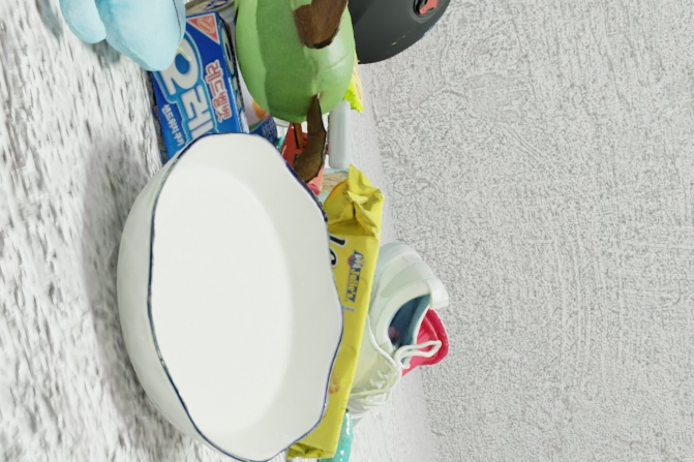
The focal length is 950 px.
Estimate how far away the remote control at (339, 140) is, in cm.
81.2
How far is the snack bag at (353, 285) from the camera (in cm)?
84.7
